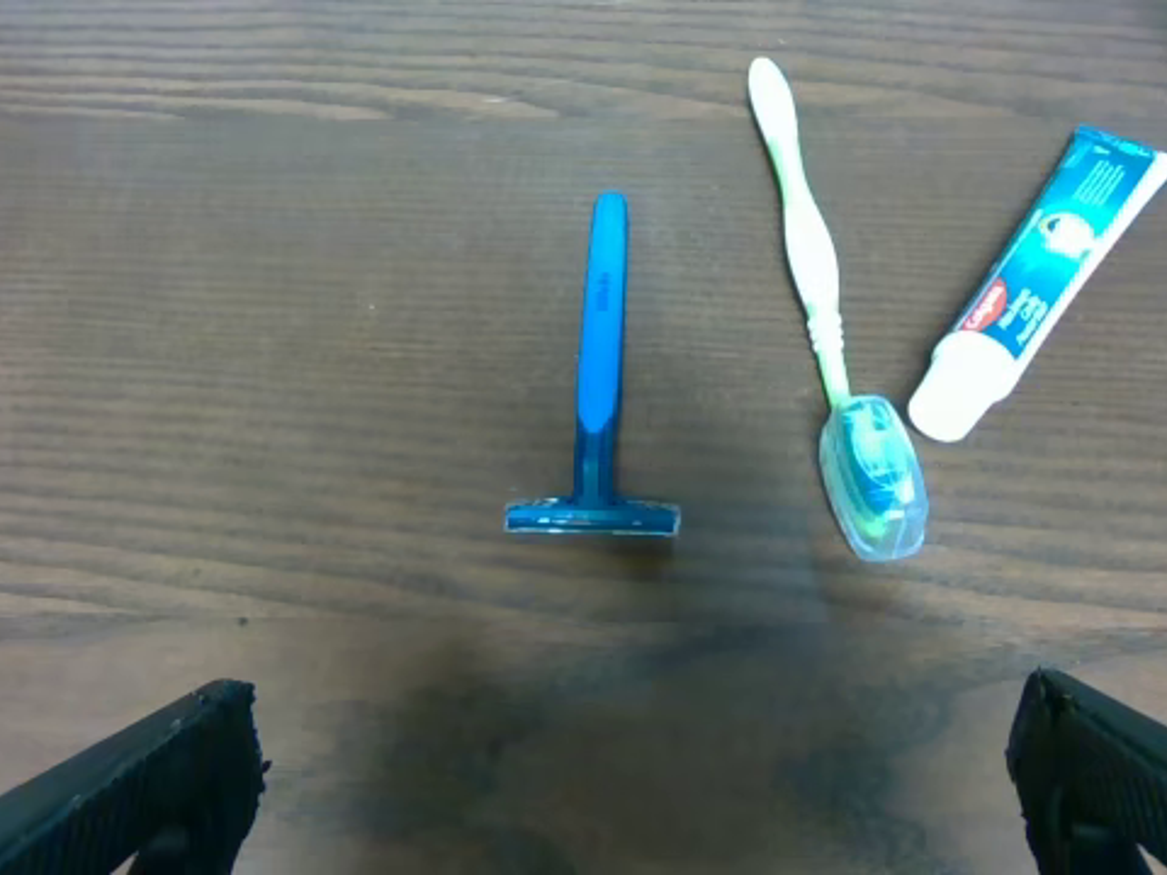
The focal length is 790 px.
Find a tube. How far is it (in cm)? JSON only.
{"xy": [1112, 173], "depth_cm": 24.0}
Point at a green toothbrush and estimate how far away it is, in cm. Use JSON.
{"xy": [869, 463], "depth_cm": 18.4}
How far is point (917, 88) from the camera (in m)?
0.282
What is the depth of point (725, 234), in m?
0.248
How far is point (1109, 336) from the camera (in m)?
0.227
